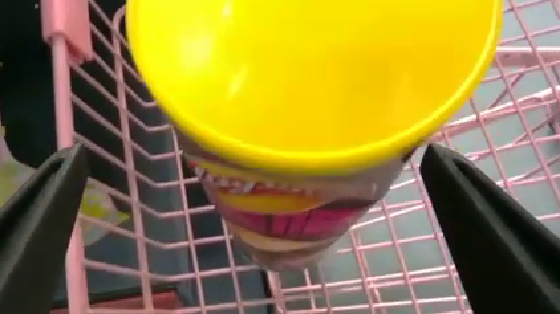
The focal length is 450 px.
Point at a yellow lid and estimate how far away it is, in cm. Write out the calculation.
Location: (313, 39)
Opposite edges: (133, 54), (492, 54)
Span in the image = 492 - 133 = 359 px
Real span ≈ 7.0 cm
Depth = focal length × real span / span in the image = 450 × 7.0 / 359 = 8.8 cm
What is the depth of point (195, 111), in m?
0.09
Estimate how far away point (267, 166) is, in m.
0.09
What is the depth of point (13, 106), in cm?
48.5
